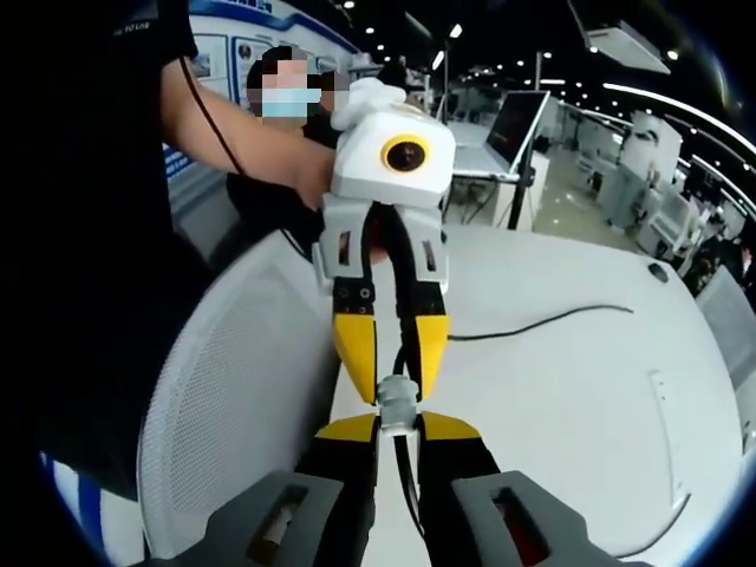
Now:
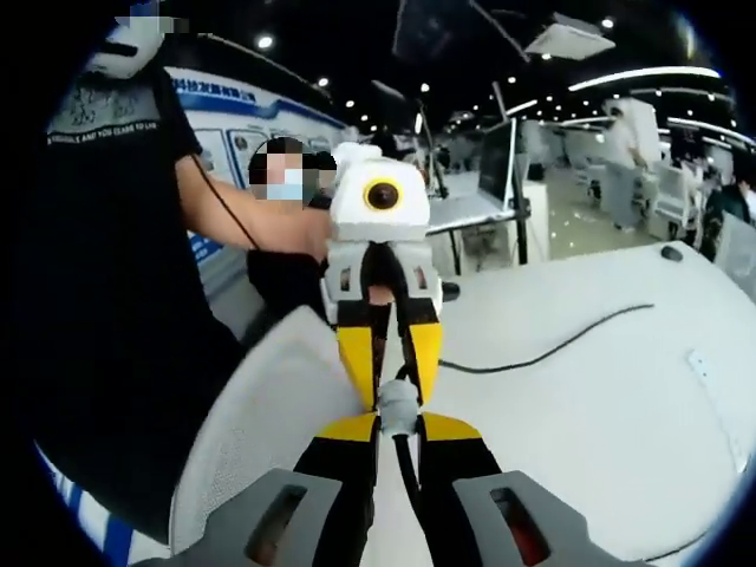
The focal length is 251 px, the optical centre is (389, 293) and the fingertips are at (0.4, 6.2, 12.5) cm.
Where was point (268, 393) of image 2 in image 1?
[236, 324]
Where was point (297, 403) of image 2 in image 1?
[265, 338]
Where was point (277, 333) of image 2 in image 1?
[249, 258]
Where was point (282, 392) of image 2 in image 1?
[250, 325]
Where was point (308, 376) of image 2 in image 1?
[280, 307]
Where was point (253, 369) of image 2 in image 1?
[221, 299]
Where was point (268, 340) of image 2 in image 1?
[240, 266]
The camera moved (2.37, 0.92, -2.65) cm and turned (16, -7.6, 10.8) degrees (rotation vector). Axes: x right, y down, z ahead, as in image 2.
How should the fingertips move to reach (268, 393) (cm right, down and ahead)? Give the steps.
Match in image 1: (236, 324)
Lens distortion: too large to triangulate
Depth by eye ≈ 27.7 cm
Right of the camera ≈ -15.5 cm
Down from the camera ≈ 12.9 cm
Offset = (right, down, depth) - fingertips = (-15.5, 12.9, 27.7) - (0.4, 6.2, 12.5) = (-15.9, 6.7, 15.2) cm
Would the fingertips close on that exact spot? no
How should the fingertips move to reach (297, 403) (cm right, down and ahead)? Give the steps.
Match in image 1: (265, 338)
Lens distortion: too large to triangulate
Depth by eye ≈ 30.3 cm
Right of the camera ≈ -12.6 cm
Down from the camera ≈ 15.0 cm
Offset = (right, down, depth) - fingertips = (-12.6, 15.0, 30.3) - (0.4, 6.2, 12.5) = (-13.0, 8.8, 17.8) cm
Would the fingertips close on that exact spot? no
